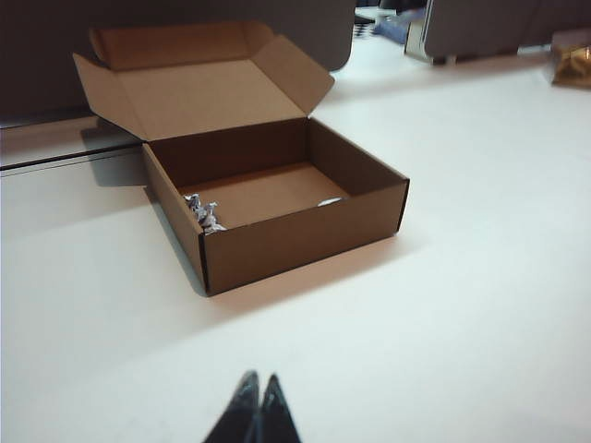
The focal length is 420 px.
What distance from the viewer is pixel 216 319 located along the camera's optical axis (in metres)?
0.33

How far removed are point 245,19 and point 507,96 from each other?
1.685ft

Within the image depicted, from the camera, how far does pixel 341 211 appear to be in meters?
0.37

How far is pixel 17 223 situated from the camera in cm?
41.6

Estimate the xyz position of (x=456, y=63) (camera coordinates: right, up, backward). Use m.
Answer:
(0.368, 0.383, -1.011)

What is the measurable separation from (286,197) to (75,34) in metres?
0.39

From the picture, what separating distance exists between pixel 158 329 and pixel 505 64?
1.04m

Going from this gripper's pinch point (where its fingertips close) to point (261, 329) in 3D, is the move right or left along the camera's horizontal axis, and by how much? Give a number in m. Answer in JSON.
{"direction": "left", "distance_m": 0.023}

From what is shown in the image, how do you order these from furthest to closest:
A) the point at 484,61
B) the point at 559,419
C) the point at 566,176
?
the point at 484,61 > the point at 566,176 > the point at 559,419

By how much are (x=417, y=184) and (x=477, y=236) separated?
0.11 m

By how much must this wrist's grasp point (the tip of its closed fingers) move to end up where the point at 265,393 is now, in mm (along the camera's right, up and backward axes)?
(-16, -74, -180)

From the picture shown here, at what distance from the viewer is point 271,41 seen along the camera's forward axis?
628 millimetres

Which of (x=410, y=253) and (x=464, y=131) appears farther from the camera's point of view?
(x=464, y=131)

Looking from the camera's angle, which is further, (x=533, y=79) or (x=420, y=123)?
(x=533, y=79)

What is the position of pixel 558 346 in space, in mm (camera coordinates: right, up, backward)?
(192, -94, -318)

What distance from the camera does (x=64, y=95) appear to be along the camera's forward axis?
61.4 centimetres

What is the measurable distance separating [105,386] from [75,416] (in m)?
0.02

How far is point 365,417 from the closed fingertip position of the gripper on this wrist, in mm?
196

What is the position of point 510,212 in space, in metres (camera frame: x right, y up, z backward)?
(0.232, 0.011, -0.473)

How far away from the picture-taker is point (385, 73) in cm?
91.7

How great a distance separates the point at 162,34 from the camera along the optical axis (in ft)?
1.93

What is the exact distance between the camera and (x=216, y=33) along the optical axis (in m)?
0.62

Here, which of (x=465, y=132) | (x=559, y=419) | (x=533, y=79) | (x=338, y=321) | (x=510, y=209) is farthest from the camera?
(x=533, y=79)

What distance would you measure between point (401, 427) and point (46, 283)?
0.30m

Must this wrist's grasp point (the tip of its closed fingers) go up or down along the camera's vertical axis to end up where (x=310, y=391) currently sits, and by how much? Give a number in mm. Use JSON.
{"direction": "down", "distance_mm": 74}

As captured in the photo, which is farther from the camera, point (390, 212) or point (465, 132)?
point (465, 132)

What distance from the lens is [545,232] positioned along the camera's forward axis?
0.44 meters
